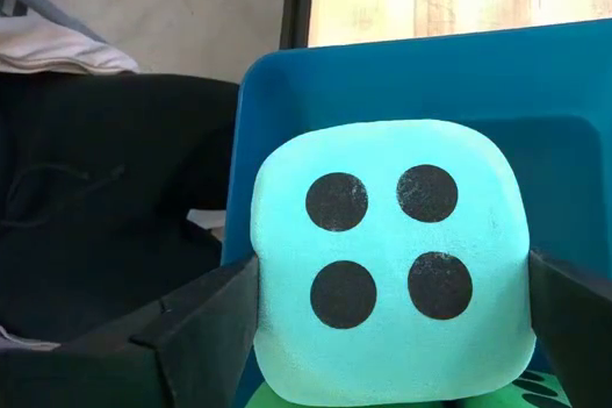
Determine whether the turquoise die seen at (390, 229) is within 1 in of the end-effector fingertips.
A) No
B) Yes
B
